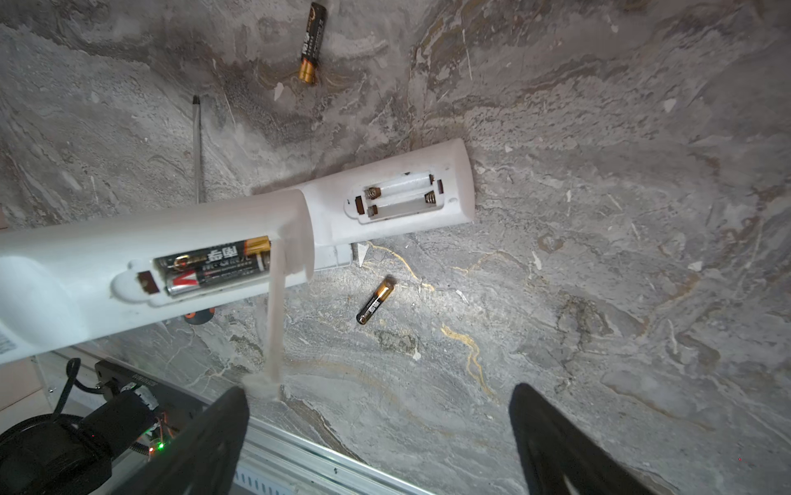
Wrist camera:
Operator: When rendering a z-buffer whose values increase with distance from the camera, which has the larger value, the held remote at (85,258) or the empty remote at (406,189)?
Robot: the empty remote
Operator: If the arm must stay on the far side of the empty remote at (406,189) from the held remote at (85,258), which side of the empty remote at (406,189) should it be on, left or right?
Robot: right
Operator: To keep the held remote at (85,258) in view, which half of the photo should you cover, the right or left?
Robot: right
